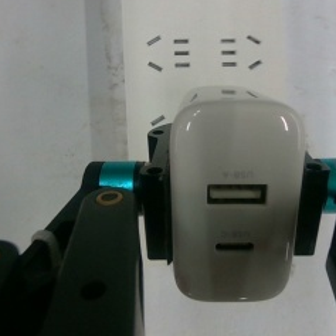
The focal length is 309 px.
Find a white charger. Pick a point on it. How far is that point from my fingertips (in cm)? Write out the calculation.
Where the fingertips would meet: pixel (220, 189), depth ≈ 11.2 cm
White charger: pixel (237, 202), depth ≈ 8.4 cm
Ahead = object depth - fingertip depth = 8.4 - 11.2 = -2.8 cm
Right of the fingertips ≈ 0.2 cm
Down from the fingertips ≈ 0.1 cm
Straight-line distance = √(ahead² + right² + down²) = √((-2.8)² + 0.2² + 0.1²) = 2.8 cm
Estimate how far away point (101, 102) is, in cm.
18.5
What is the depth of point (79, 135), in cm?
18.4
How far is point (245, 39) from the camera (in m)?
0.165
